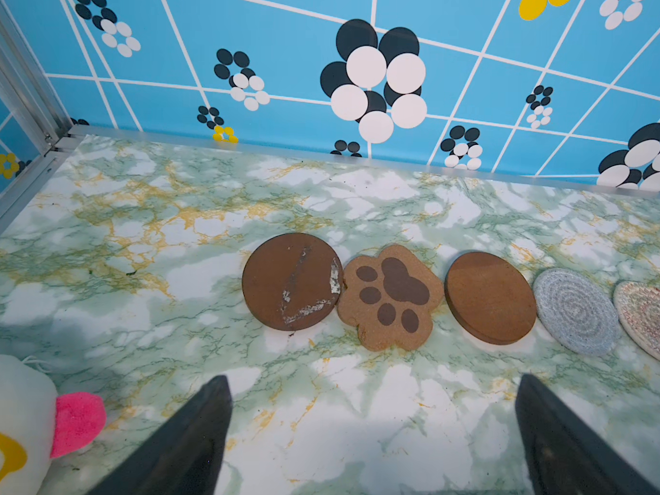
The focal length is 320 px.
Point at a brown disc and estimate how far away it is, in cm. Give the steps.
Location: (292, 273)
Opposite edges: (242, 281), (341, 281)
Apparent size = 341 - 242 = 99 px
True size ≈ 11.0 cm
Distance = focal length × true size / apparent size = 320 × 11.0 / 99 = 35.6 cm
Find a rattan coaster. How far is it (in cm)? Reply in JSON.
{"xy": [657, 321], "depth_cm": 40.6}
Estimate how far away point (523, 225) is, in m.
0.488
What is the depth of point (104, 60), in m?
0.437
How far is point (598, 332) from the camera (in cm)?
38.6
